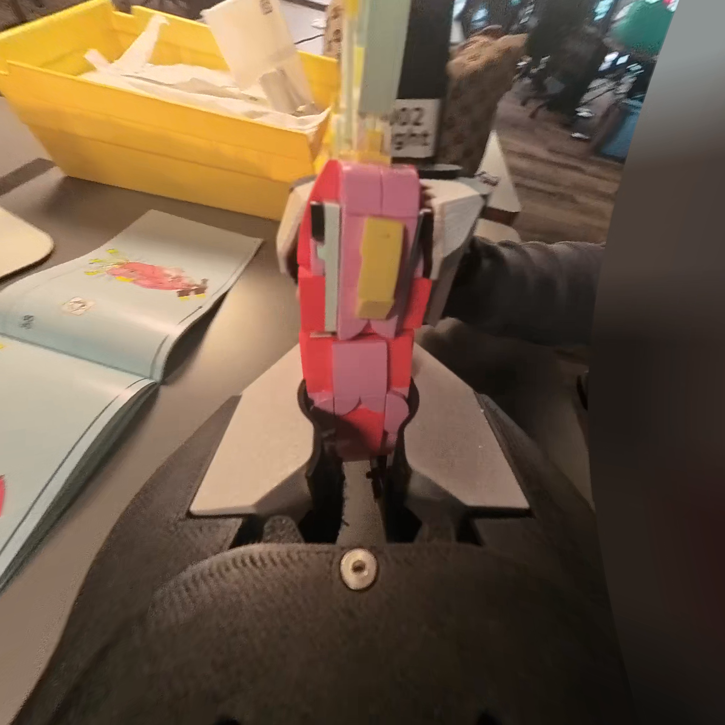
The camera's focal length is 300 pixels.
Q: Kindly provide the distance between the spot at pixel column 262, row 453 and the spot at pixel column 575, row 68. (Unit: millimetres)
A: 4994 mm
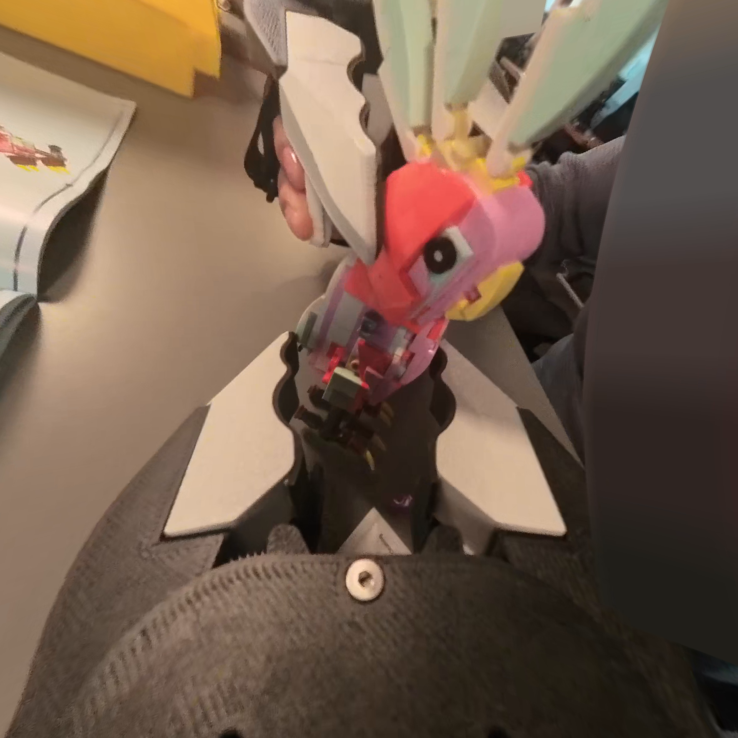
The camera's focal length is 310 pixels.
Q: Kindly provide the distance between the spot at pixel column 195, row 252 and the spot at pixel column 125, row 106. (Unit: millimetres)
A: 143 mm
